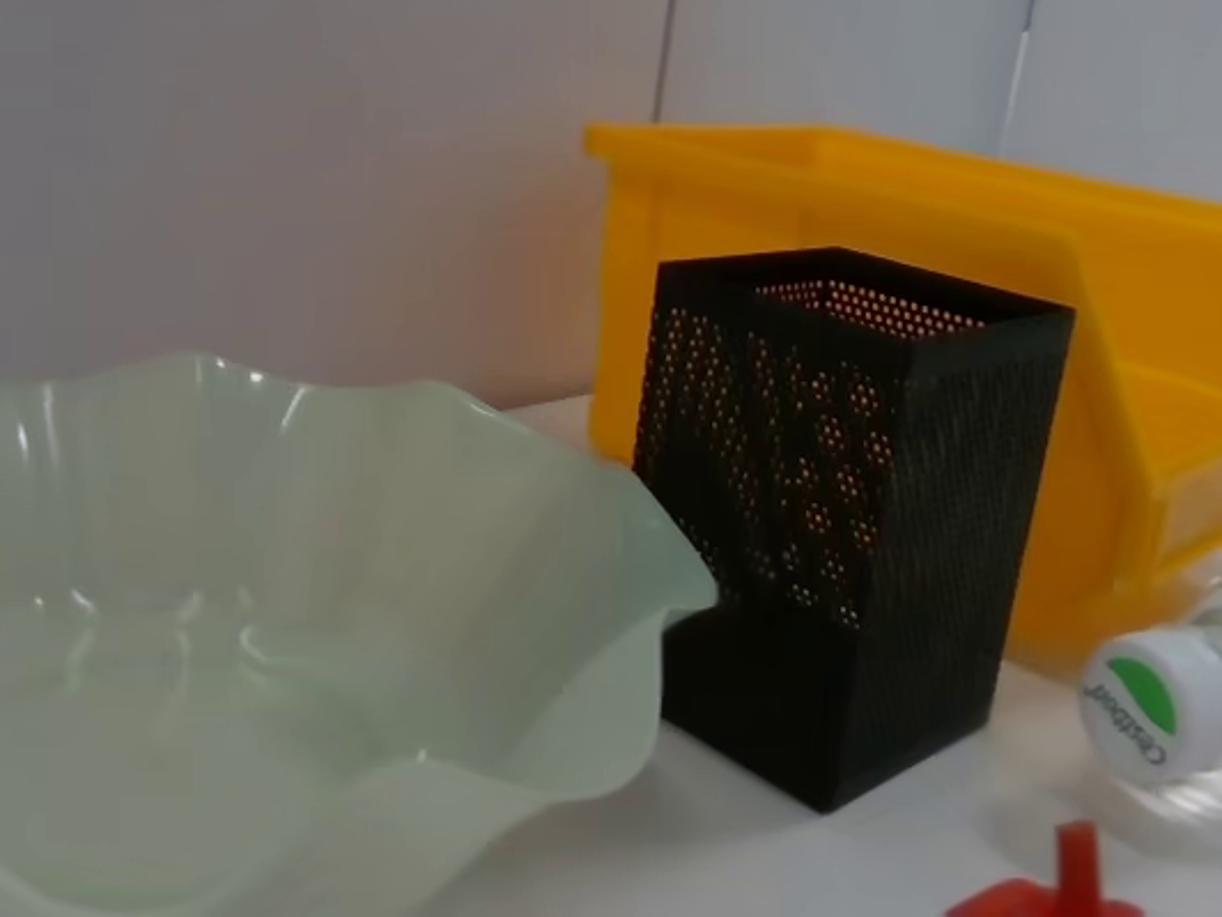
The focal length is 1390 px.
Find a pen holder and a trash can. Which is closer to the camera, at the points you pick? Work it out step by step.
Pen holder: pixel (848, 506), depth ≈ 29.2 cm
Trash can: pixel (1147, 322), depth ≈ 48.1 cm
Compare the depths: 29.2 < 48.1
Closer: pen holder
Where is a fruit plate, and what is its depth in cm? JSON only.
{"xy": [253, 619], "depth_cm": 35.0}
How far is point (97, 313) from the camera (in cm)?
40.9
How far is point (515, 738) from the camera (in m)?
0.306
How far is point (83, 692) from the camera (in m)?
0.312
